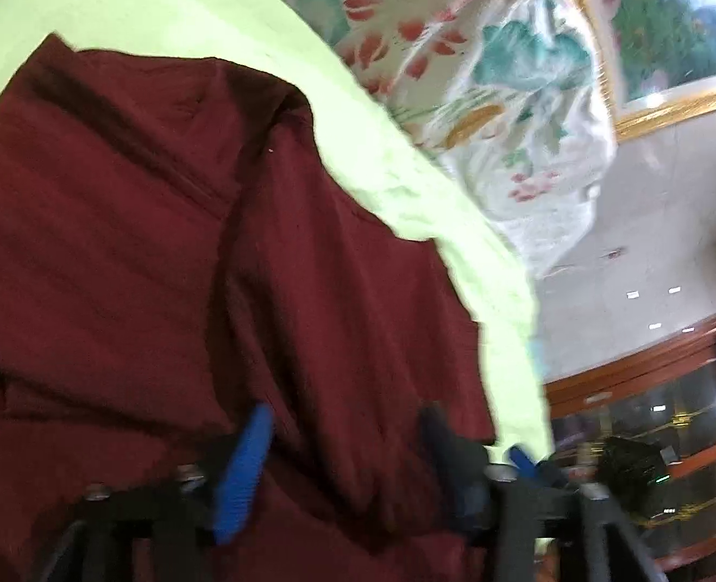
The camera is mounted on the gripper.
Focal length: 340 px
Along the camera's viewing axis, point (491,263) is 67.1 centimetres out.
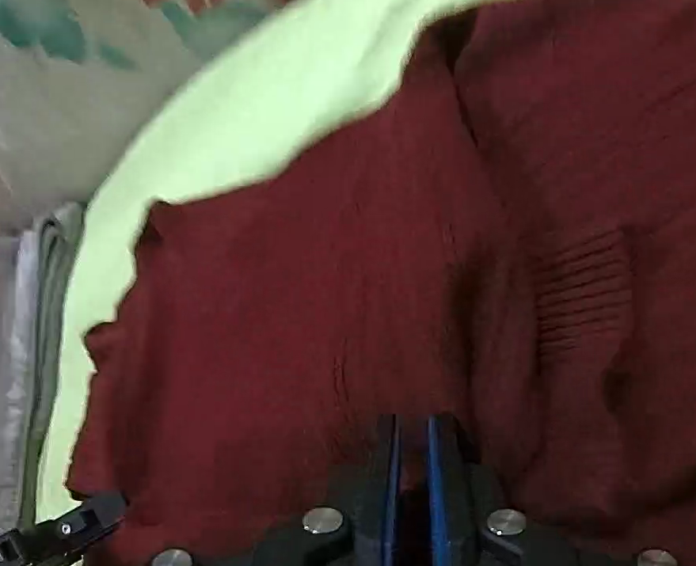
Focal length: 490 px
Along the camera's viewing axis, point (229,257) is 26.6 centimetres out.
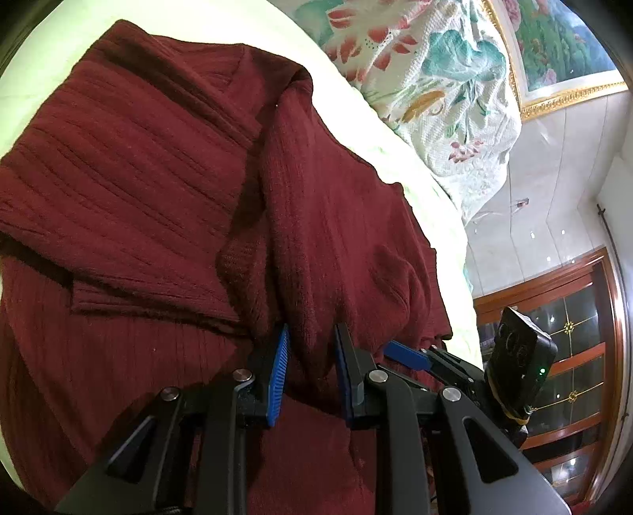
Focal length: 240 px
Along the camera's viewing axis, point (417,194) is 42.9 centimetres out.
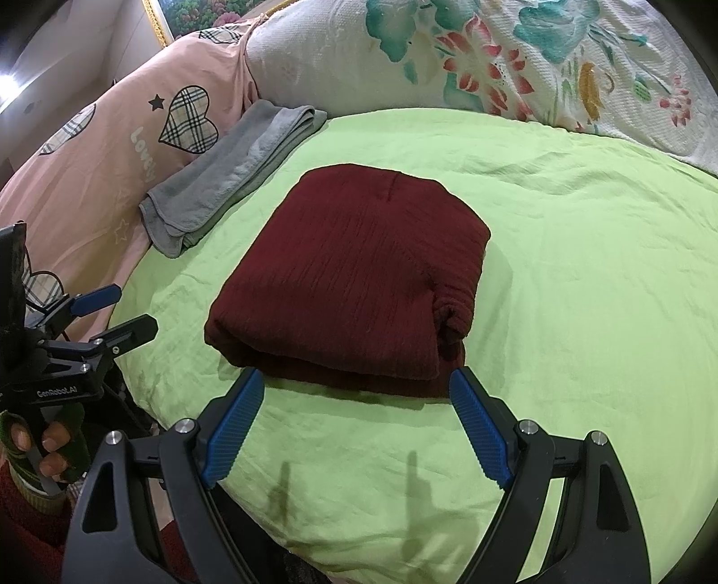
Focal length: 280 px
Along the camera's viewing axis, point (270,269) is 23.4 centimetres out.
